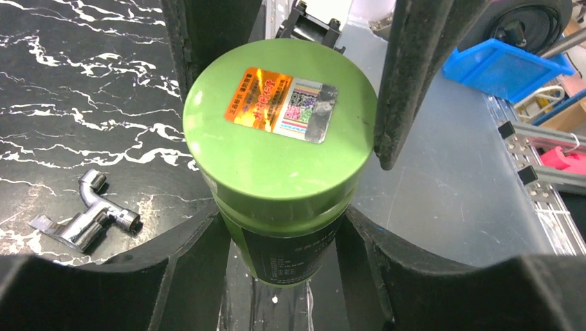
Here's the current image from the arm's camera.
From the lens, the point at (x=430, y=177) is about 50.5cm away.
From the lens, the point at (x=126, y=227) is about 31.3cm away.
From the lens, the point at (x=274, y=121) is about 7.3cm away.
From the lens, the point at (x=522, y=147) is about 62.1cm away.
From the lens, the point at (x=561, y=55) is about 64.8cm away.
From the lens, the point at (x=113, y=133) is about 37.7cm away.
